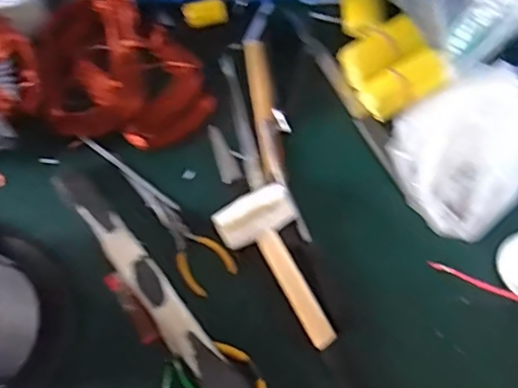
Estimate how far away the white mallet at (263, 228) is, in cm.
62.1
